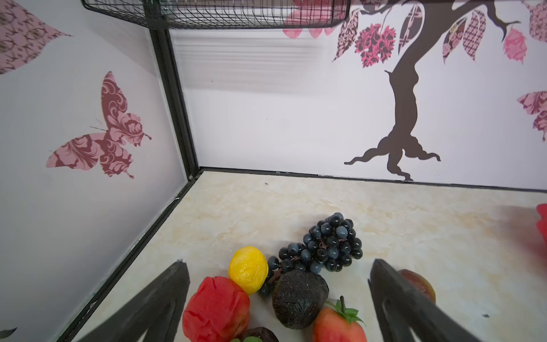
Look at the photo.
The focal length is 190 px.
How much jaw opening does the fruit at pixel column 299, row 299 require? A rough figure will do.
About 59 millimetres.
